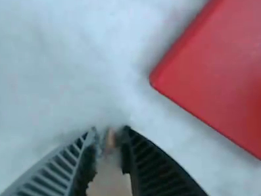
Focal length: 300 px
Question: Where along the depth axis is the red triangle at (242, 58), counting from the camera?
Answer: I'd say 10.6 cm.

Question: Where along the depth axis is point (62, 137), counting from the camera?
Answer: I'd say 12.4 cm.

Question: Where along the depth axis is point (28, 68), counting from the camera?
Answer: I'd say 11.0 cm.

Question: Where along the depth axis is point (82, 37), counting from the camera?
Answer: I'd say 10.6 cm.

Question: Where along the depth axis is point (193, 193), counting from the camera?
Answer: I'd say 9.3 cm.

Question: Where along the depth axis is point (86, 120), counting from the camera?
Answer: I'd say 12.1 cm.

